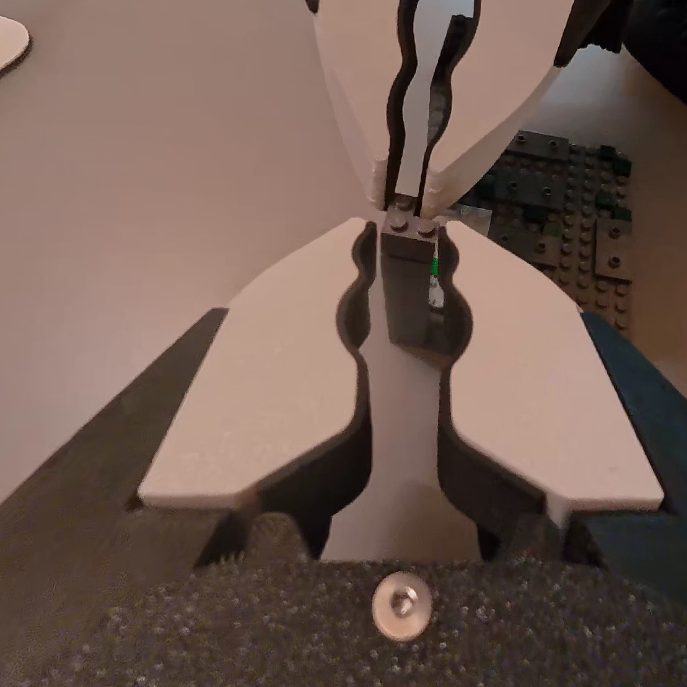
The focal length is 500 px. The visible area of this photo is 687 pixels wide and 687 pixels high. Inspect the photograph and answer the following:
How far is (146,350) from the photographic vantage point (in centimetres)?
21.8

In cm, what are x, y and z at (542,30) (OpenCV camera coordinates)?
(4.8, -7.5, 10.4)

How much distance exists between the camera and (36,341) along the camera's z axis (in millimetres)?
225

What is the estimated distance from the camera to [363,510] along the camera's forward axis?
18.4cm

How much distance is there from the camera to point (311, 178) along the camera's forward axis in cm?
24.6

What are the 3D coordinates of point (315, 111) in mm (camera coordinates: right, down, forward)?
(-14, -131, 265)

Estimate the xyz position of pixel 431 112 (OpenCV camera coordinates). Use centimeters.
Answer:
(4.4, -11.2, 22.1)

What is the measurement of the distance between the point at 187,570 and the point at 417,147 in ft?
0.771

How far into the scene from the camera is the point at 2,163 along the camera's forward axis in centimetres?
26.9

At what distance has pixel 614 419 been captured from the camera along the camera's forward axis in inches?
2.81

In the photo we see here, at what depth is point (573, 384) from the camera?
7.7 cm

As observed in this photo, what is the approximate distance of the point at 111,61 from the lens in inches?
11.68

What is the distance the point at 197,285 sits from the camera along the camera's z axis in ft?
0.747
